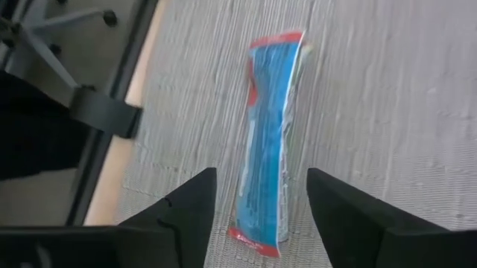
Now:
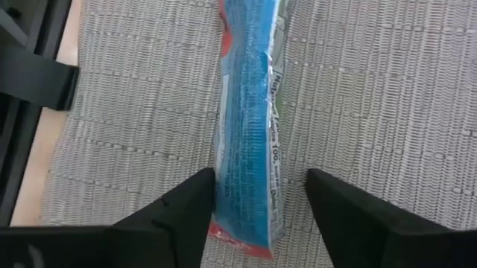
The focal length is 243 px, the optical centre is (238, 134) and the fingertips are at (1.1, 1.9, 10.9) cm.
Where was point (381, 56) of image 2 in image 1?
[366, 107]
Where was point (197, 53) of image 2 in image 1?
[231, 101]
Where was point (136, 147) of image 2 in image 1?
[185, 169]
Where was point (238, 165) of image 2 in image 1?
[258, 185]
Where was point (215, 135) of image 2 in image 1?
[243, 163]
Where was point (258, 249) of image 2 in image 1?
[269, 249]
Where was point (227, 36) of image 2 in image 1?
[254, 92]
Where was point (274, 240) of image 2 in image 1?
[280, 241]
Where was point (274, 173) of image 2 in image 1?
[282, 193]
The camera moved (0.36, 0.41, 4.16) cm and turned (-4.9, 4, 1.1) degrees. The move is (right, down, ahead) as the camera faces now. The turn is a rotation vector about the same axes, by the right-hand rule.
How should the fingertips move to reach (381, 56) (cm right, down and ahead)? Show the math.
Same point in image 1: (366, 107)
Lens distortion: small
Corrected for the turn = (366, 107) rotated by (4.9, -4, -1.1) degrees = (346, 85)
Shift in x = 346 - 381 = -35 px
Pixels from centre = 346 - 238 = 108 px
Depth = (focal length * move right - pixels from centre * move ahead) / shift = (243 * 0.36 - 108 * 4.16) / (-35) = (87.48 - 449.28) / (-35) = -361.8 / (-35) = 10.3 cm
Right of the camera = (x - centre x) * depth / focal length = (381 - 238) * 10.3 / 243 = 6.1 cm
Down from the camera = (y - centre y) * depth / focal length = (56 - 134) * 10.3 / 243 = -3.3 cm
Offset = (right, down, depth) - fingertips = (6.1, -3.3, 10.3) - (1.1, 1.9, 10.9) = (5.0, -5.2, -0.6) cm
Would the fingertips close on that exact spot? no
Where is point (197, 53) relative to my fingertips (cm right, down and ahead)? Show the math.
Same point in image 1: (231, 101)
Lens distortion: small
Corrected for the turn = (231, 101) rotated by (4.9, -4, -1.1) degrees = (213, 80)
Shift in y = 80 - 53 = 27 px
Pixels from centre = 80 - 134 = -54 px
Depth = (focal length * move down - pixels from centre * move ahead) / shift = (243 * 0.41 - (-54) * 4.16) / 27 = (99.63 - (-224.64)) / 27 = 324.27 / 27 = 12.0 cm
Right of the camera = (x - centre x) * depth / focal length = (197 - 238) * 12.0 / 243 = -2.0 cm
Down from the camera = (y - centre y) * depth / focal length = (53 - 134) * 12.0 / 243 = -4.0 cm
Offset = (right, down, depth) - fingertips = (-2.0, -4.0, 12.0) - (1.1, 1.9, 10.9) = (-3.1, -5.9, 1.1) cm
Would the fingertips close on that exact spot? no
